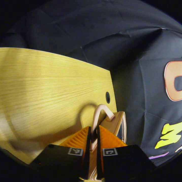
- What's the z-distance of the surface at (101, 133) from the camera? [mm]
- About 106 mm.
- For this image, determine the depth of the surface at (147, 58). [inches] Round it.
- About 12 in.
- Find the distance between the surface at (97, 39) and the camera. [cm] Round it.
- About 37 cm.
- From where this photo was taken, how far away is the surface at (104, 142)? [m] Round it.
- About 0.08 m.
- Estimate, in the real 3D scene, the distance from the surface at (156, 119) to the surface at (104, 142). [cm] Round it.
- About 46 cm.
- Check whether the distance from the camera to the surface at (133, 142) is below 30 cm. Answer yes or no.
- No.
